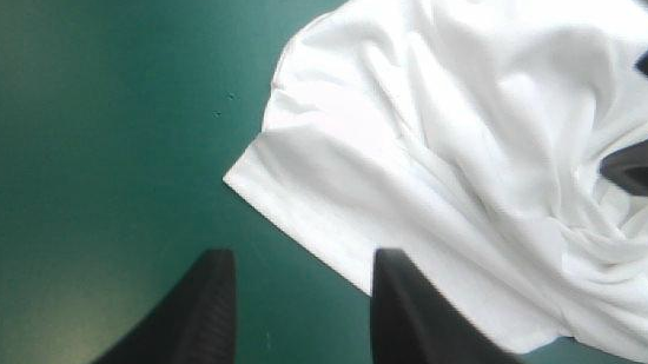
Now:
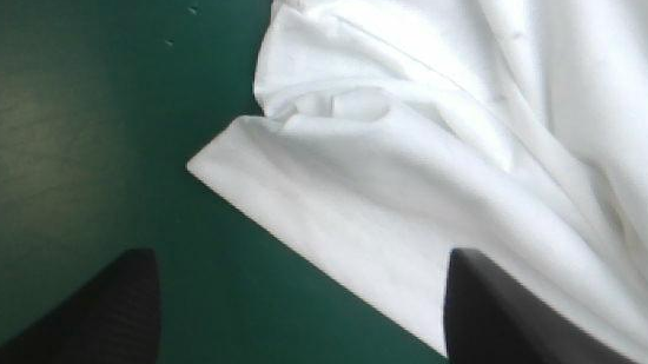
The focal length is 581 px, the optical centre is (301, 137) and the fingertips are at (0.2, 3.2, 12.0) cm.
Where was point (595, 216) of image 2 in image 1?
[463, 196]
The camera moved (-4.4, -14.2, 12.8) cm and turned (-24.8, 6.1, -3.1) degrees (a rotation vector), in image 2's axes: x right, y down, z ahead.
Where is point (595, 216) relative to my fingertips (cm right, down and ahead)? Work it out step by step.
Match in image 1: (463, 196)
Lens distortion: small
Without the rotation = (463, 196) rotated by (24.8, -6.1, 3.1) degrees = (407, -54)
Parallax in y = -54 − 216 = -270 px
Pixels from centre = -54 − 137 = -191 px
Depth = (focal length × move down − pixels from centre × move ahead) / parallax = (581 × (-14.2) − (-191) × 12.8) / (-270) = (-8250.2 − (-2444.8)) / (-270) = -5805.4 / (-270) = 21.5 cm
Right of the camera ≈ 10.7 cm
Down from the camera ≈ 2.9 cm
Offset = (right, down, depth) − fingertips = (10.7, 2.9, 21.5) − (0.2, 3.2, 12.0) = (10.5, -0.3, 9.5) cm
Would closing now pinch that exact spot? no
